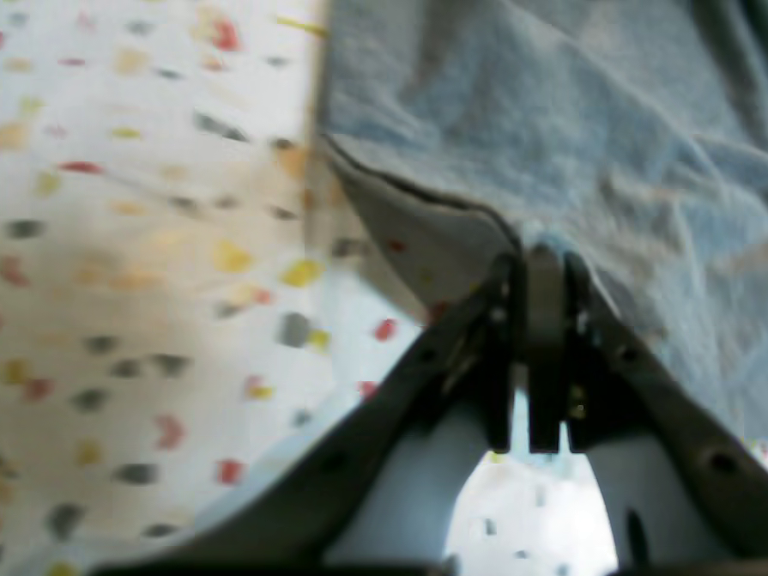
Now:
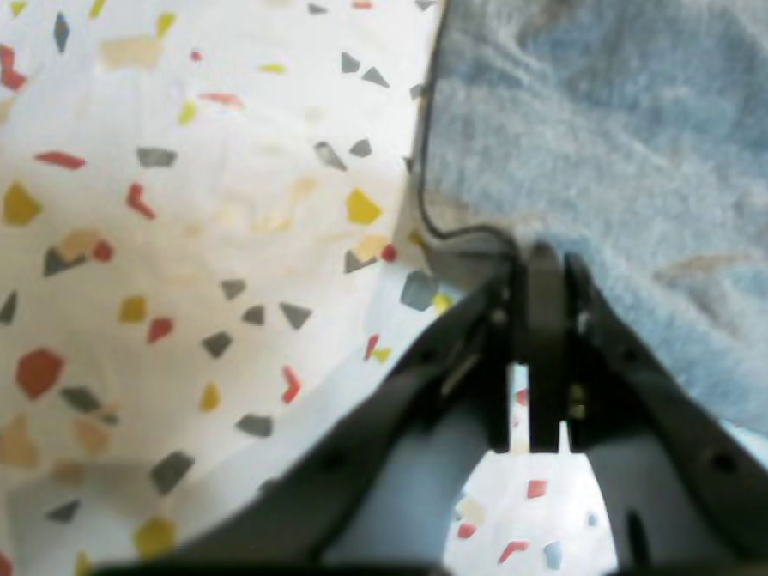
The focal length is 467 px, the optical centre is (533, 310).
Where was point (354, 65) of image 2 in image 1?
[215, 126]
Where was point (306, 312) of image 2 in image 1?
[184, 360]
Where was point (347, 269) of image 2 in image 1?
[223, 317]
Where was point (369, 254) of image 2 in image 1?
[245, 300]
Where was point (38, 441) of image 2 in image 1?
out of view
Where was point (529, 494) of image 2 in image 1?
hidden
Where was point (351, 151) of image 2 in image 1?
[216, 204]
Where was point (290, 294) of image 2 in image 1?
[163, 345]
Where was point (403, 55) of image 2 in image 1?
[265, 114]
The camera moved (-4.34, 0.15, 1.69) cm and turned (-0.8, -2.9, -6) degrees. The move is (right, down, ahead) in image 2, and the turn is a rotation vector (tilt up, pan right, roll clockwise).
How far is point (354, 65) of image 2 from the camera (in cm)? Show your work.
Same point in image 1: (215, 126)
Lens distortion: small
Corrected for the turn = (215, 126) rotated by (0.8, 2.9, 6) degrees = (267, 94)
Disparity in x = 267 - 354 = -87 px
Pixels from centre = 267 - 533 = -266 px
Depth = (focal length * move right - pixels from centre * move ahead) / disparity = (467 * (-4.34) - (-266) * 1.69) / (-87) = (-2026.78 - (-449.54)) / (-87) = -1577.24 / (-87) = 18.1 cm
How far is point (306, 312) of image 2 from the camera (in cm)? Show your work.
Same point in image 1: (184, 360)
Lens distortion: small
Corrected for the turn = (184, 360) rotated by (0.8, 2.9, 6) degrees = (217, 318)
Disparity in x = 217 - 306 = -89 px
Pixels from centre = 217 - 533 = -316 px
Depth = (focal length * move right - pixels from centre * move ahead) / disparity = (467 * (-4.34) - (-316) * 1.69) / (-89) = (-2026.78 - (-534.04)) / (-89) = -1492.74 / (-89) = 16.8 cm
